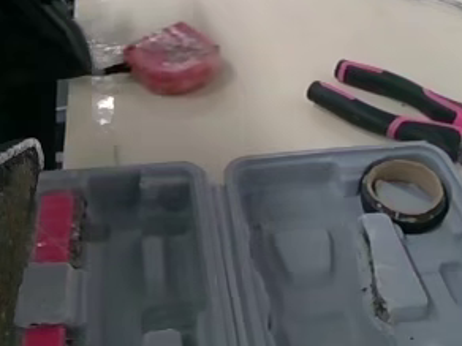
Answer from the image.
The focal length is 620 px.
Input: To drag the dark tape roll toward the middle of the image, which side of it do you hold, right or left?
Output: left
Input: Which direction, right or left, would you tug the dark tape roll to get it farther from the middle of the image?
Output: right
